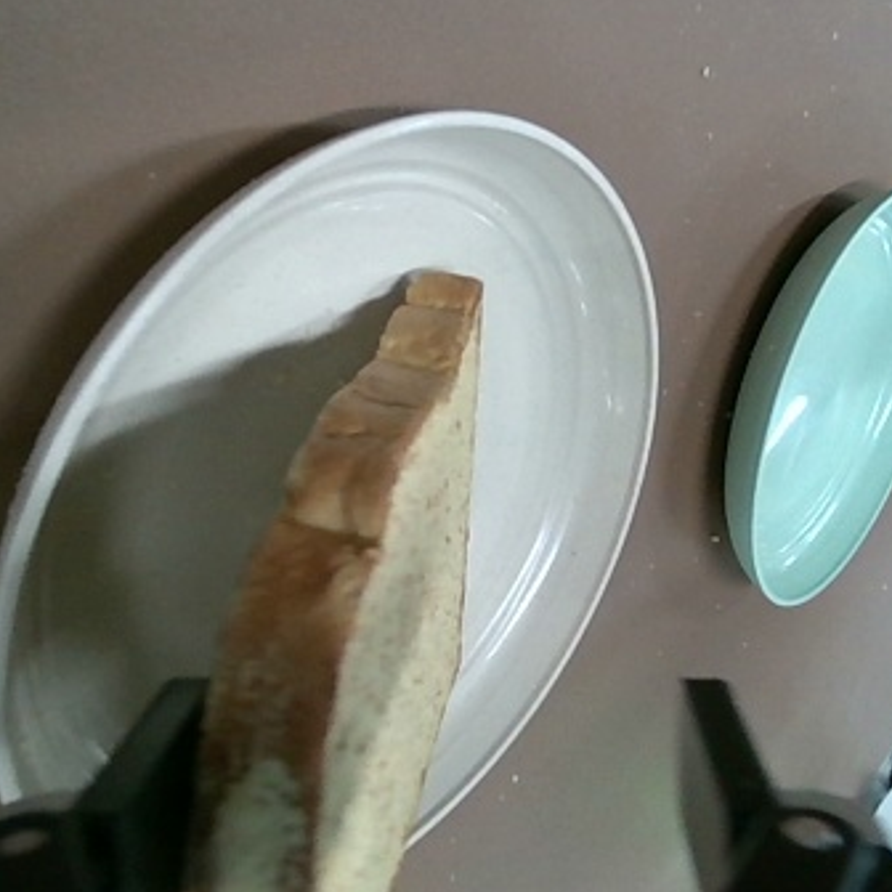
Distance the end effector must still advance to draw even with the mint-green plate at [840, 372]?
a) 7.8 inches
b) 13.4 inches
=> b
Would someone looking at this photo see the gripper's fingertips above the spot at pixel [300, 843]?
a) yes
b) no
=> a
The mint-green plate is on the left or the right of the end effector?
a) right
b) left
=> a
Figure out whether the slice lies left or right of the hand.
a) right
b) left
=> b
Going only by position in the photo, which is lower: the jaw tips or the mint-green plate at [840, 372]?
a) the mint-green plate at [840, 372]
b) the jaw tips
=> b
